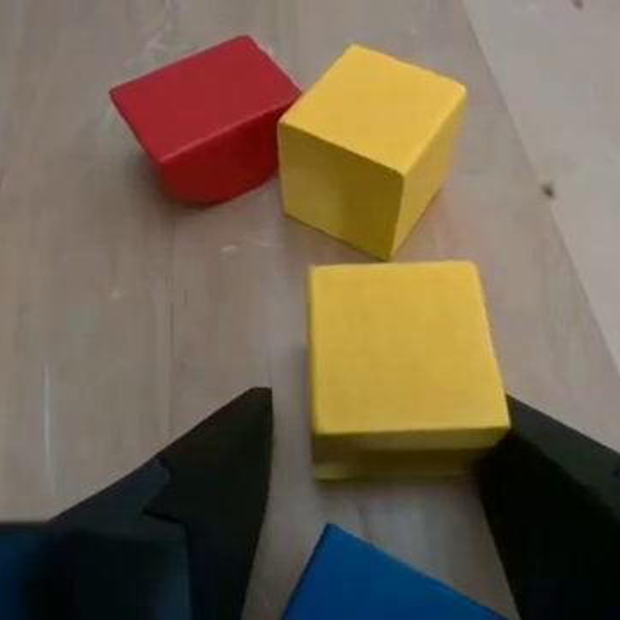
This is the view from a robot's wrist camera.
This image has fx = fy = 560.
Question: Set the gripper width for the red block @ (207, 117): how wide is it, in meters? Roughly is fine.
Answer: 0.04 m

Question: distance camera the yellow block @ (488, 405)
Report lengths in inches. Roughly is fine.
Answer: 3 in

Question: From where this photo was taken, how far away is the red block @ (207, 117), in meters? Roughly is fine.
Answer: 0.13 m

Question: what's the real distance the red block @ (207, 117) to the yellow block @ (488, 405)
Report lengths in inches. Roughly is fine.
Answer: 3 in

